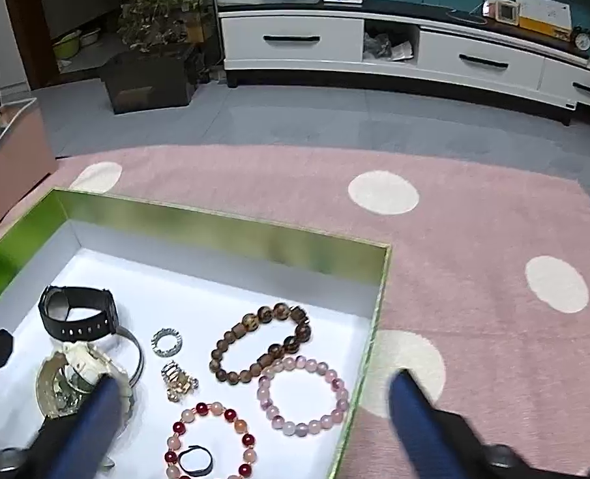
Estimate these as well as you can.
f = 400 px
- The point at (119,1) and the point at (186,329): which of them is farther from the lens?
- The point at (119,1)
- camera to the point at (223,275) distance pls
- About 0.303 m
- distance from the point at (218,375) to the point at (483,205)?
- About 0.314 m
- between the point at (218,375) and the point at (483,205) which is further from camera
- The point at (483,205)
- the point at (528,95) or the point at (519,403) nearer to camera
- The point at (519,403)
